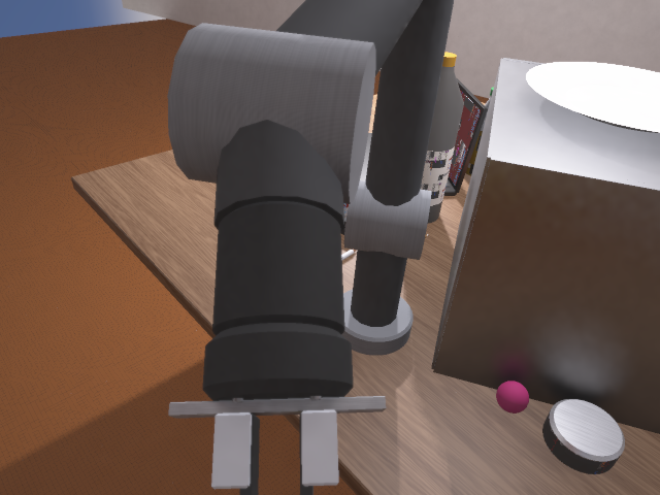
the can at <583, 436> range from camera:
60 centimetres
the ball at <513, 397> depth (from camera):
64 centimetres
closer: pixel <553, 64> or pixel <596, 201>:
Pixel <596, 201>
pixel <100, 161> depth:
249 centimetres
